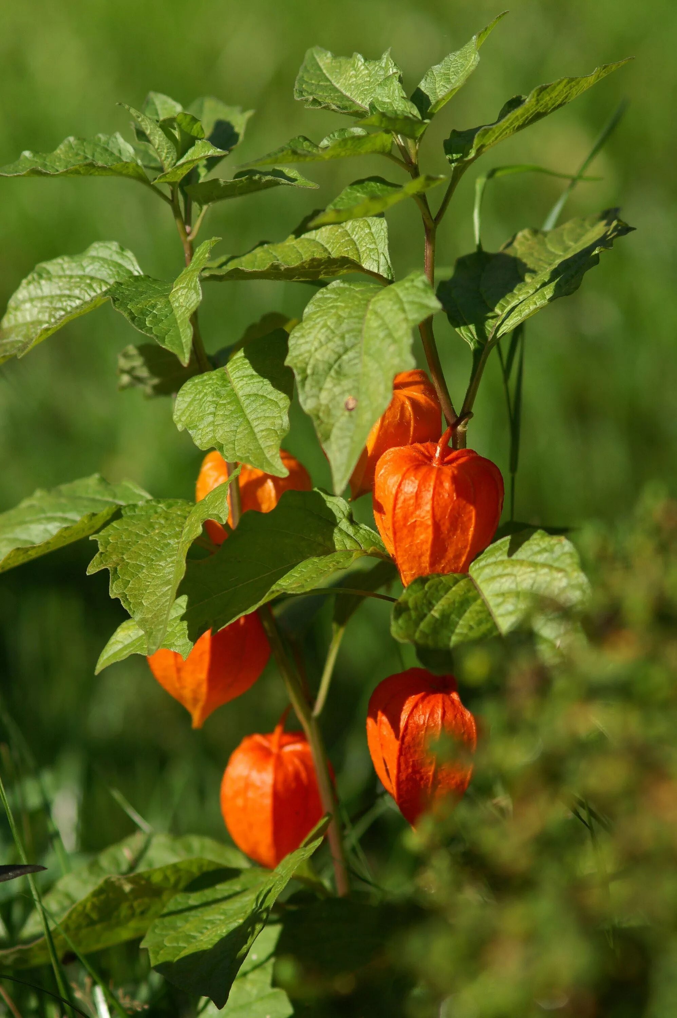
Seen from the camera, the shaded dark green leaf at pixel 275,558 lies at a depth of 0.523 m.
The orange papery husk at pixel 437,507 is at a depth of 0.493 m.
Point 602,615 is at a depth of 0.448 m.
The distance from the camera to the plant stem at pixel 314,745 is 0.589 m.
